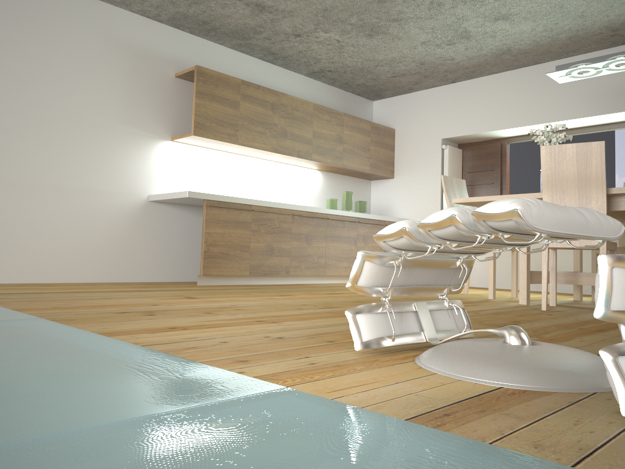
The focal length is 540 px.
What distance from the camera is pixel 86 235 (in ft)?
15.0

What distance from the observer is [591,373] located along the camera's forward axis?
1.25 m

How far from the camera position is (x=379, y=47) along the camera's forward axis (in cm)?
557

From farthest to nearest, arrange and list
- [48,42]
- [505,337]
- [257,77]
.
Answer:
[257,77], [48,42], [505,337]

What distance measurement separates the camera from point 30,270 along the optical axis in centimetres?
426

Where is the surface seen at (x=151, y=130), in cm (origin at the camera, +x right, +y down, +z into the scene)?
(-150, -82, 504)

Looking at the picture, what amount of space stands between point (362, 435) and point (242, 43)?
17.2 ft

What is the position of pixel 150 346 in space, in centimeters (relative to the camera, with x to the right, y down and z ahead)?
(-48, 38, 159)

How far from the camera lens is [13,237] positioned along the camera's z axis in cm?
418

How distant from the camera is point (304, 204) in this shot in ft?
21.2

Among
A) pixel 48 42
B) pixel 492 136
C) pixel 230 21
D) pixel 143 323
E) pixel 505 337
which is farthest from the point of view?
pixel 492 136

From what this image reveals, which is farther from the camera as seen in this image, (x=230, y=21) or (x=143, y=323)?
(x=230, y=21)

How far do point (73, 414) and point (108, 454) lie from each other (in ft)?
0.70

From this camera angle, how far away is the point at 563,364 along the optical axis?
1.27 m

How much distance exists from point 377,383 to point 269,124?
461cm

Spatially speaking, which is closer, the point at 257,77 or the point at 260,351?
the point at 260,351

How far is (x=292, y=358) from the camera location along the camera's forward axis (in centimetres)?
147

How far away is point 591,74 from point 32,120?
172 inches

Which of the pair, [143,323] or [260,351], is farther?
[143,323]

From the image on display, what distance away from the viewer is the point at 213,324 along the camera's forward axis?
213 cm

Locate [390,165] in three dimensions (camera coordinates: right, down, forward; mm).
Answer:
(1025, -693, 7073)

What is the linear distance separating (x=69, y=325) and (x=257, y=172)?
13.4ft

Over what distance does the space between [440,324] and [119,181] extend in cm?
378
